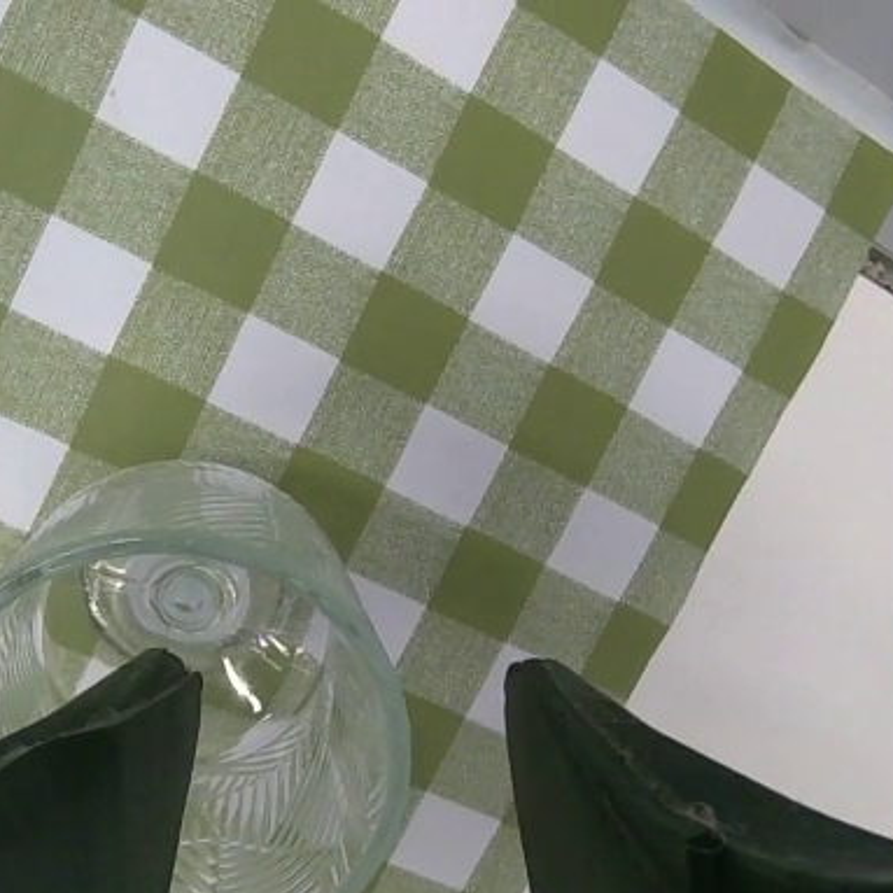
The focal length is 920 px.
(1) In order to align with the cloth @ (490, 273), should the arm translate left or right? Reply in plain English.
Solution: With respect to the fingers, the cloth @ (490, 273) is located on the right.
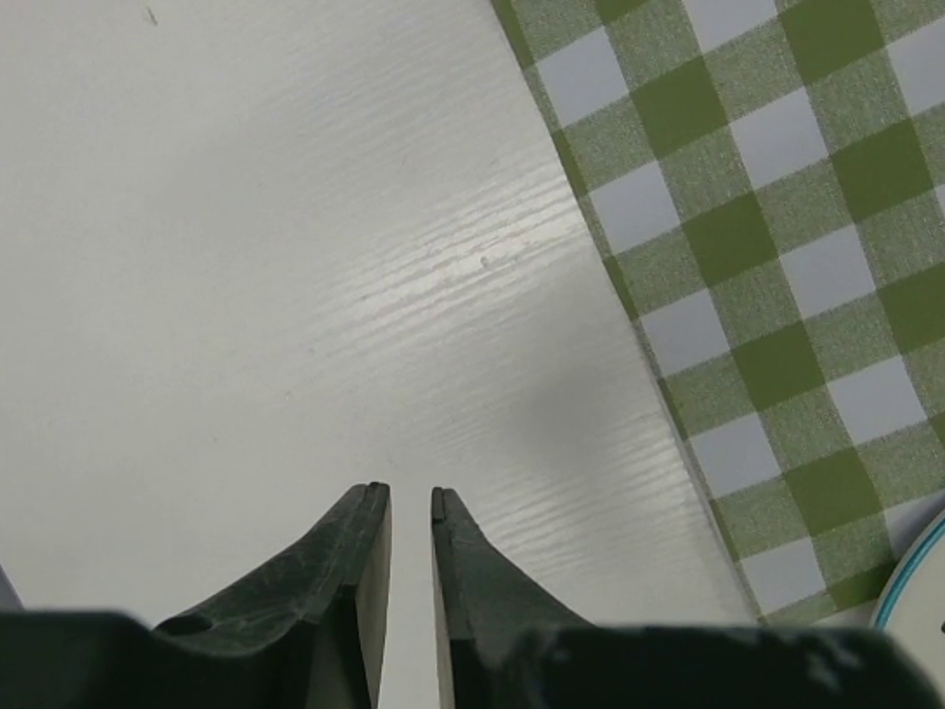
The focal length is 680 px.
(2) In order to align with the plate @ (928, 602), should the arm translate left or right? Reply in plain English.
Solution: With respect to the fingers, the plate @ (928, 602) is located on the right.
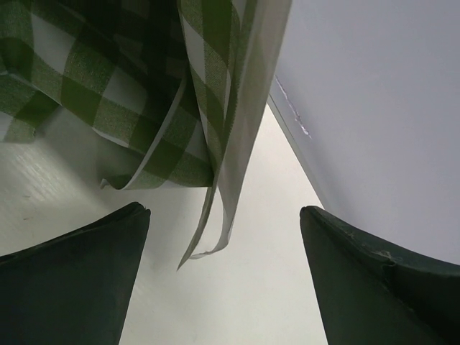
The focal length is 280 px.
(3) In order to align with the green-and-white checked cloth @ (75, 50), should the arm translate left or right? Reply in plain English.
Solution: With respect to the fingers, the green-and-white checked cloth @ (75, 50) is located on the left.
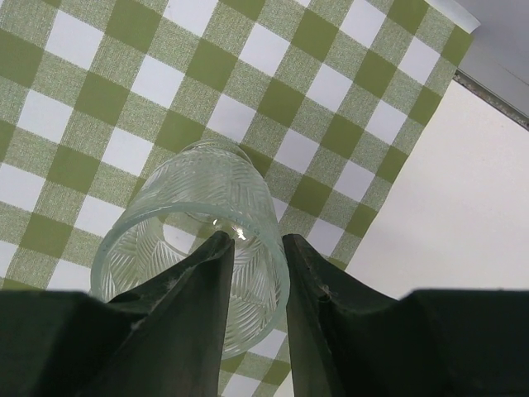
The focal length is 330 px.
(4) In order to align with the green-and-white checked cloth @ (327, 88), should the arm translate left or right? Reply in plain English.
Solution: With respect to the fingers, the green-and-white checked cloth @ (327, 88) is located on the right.
